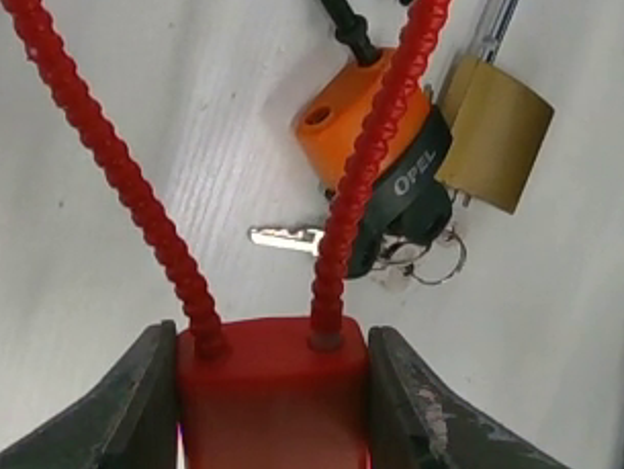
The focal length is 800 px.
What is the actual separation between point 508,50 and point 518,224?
0.263ft

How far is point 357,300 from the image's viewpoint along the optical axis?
29.5 centimetres

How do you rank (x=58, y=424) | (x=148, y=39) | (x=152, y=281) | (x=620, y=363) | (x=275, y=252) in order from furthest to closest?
(x=620, y=363) → (x=275, y=252) → (x=152, y=281) → (x=148, y=39) → (x=58, y=424)

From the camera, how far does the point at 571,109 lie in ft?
1.14

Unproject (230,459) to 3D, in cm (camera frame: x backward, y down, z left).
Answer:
(-13.7, 3.9, 1.4)

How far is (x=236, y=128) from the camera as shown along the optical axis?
0.23 m

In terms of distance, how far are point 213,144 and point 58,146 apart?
47 mm

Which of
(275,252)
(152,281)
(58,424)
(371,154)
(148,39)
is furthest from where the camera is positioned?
(275,252)

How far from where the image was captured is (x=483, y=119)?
286 mm

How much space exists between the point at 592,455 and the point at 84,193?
390mm

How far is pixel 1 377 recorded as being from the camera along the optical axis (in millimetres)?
210

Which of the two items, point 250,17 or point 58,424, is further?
point 250,17

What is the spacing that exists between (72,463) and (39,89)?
0.13 metres

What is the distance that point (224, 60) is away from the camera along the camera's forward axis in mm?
224

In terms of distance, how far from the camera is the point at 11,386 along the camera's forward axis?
0.21 metres

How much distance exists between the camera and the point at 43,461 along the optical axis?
0.281 feet

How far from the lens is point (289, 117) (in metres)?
0.25

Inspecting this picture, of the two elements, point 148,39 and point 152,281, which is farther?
point 152,281

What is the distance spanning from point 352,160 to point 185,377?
0.04 metres

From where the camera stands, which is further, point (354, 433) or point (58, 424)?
point (354, 433)

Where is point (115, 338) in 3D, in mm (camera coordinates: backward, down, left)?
(-230, 30, 57)

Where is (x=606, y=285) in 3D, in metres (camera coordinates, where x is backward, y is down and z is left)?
(-0.425, 0.027, -0.155)

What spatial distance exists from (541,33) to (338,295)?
22.0 centimetres
